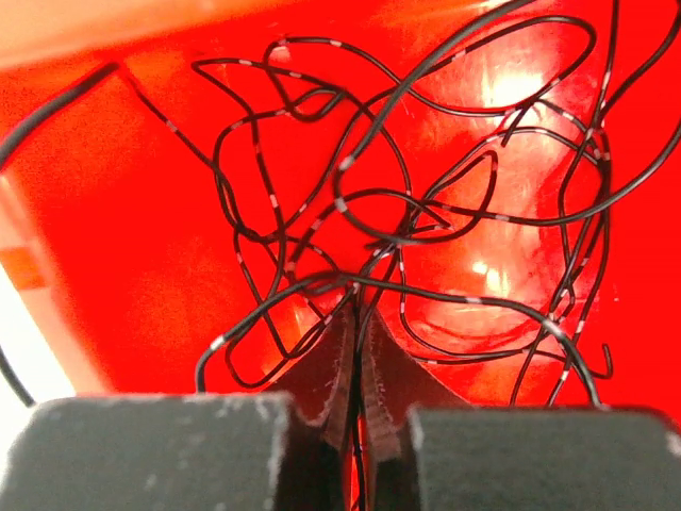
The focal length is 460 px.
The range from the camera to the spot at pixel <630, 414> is 31 mm.
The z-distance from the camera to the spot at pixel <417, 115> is 173 mm.
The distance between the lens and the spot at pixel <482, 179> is 182 mm.
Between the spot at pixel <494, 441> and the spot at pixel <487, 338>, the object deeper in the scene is the spot at pixel <487, 338>.
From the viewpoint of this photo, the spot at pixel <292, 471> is 36 mm away.
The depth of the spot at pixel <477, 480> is 29 mm.
